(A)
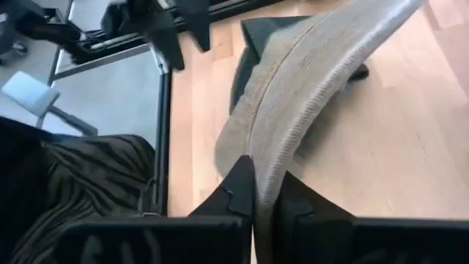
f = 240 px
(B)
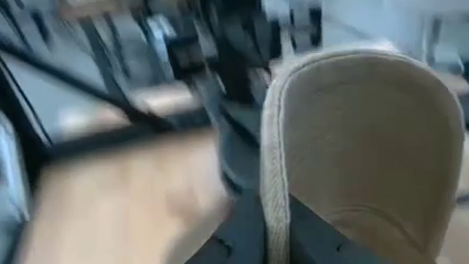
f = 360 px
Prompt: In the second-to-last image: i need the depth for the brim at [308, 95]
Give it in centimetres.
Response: 7.4

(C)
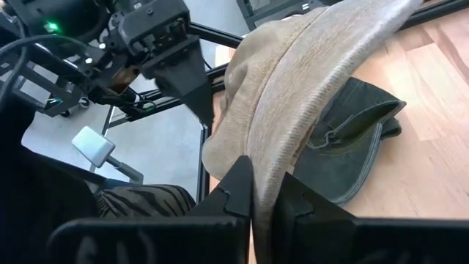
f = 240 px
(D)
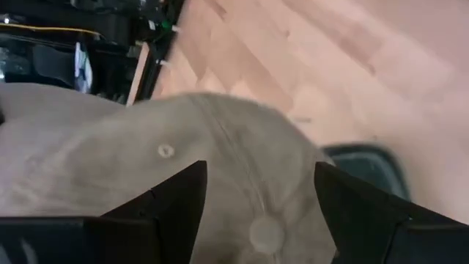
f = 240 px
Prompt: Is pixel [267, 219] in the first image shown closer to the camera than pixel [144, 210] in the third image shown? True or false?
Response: true

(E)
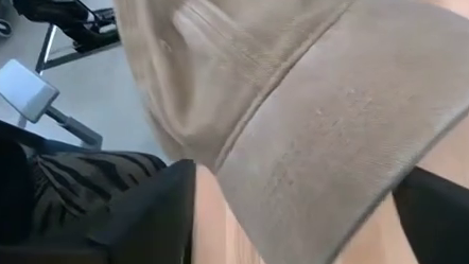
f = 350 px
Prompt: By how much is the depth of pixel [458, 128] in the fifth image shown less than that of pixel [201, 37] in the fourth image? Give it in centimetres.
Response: 17.8

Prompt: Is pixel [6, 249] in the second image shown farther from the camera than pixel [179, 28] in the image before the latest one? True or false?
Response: false

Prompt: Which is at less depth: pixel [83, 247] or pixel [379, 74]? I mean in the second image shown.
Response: pixel [379, 74]

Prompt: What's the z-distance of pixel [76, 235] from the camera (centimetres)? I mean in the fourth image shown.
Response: 3.6

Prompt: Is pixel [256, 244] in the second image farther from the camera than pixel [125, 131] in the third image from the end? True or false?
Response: false

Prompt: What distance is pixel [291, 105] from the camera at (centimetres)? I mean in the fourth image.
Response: 36.9

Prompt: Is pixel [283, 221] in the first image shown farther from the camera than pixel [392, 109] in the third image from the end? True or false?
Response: false

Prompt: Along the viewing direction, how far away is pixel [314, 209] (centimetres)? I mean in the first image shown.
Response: 6.2

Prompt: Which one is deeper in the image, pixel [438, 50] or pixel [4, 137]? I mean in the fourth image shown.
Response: pixel [438, 50]

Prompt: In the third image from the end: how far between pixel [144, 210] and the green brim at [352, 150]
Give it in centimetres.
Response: 58.0

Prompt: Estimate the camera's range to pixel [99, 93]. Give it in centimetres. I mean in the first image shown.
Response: 195.9

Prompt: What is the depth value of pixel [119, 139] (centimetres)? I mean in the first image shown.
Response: 68.5

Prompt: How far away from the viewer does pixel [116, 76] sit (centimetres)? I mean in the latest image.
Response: 214.3

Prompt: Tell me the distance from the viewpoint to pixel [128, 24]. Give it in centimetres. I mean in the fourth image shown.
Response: 58.7

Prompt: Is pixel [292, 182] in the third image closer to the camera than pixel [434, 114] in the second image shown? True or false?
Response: true

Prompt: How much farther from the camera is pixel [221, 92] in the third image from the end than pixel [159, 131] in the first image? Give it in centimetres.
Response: 16.4

